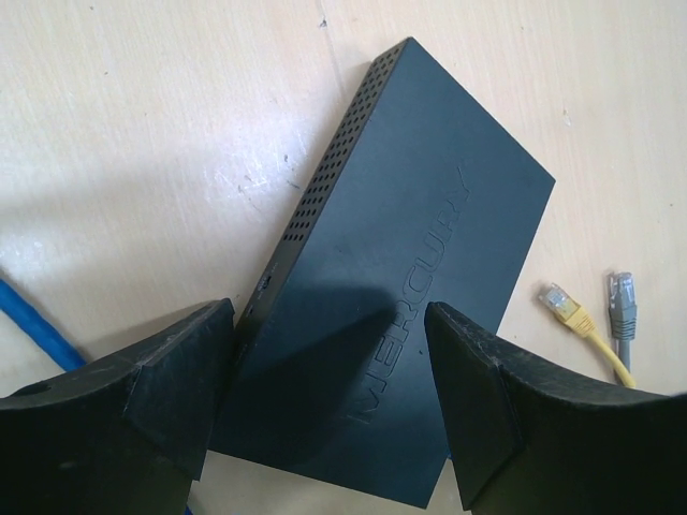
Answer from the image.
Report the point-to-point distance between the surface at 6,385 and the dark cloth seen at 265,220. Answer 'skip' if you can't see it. skip
